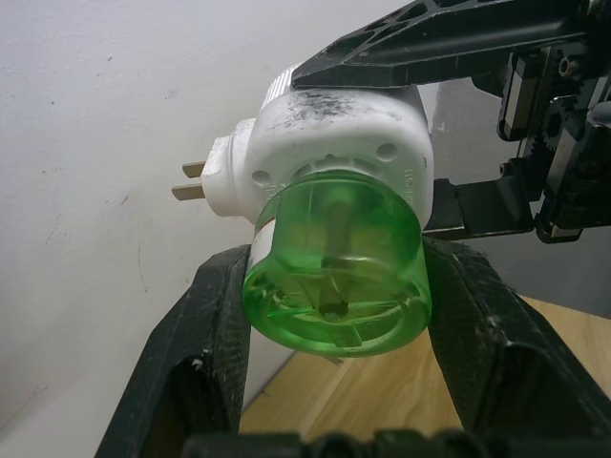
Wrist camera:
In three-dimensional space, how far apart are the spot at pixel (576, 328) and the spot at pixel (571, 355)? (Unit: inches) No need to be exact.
Roughly 18 in.
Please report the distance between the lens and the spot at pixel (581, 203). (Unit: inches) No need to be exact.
Roughly 4 in.
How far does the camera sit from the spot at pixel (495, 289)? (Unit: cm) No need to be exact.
Roughly 7 cm.
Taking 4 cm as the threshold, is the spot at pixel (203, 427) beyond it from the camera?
Yes.
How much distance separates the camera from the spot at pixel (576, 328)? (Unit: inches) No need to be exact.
Roughly 17 in.
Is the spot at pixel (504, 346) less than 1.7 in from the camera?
No.
